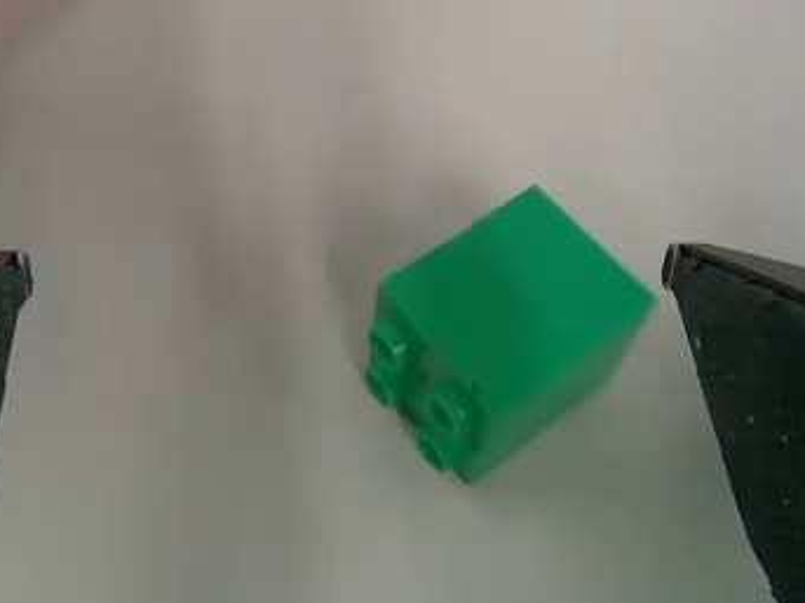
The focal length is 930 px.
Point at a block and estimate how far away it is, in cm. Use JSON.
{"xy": [508, 332], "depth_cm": 14.4}
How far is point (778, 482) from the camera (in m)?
0.080
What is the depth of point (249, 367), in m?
0.174
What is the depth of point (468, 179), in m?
0.201
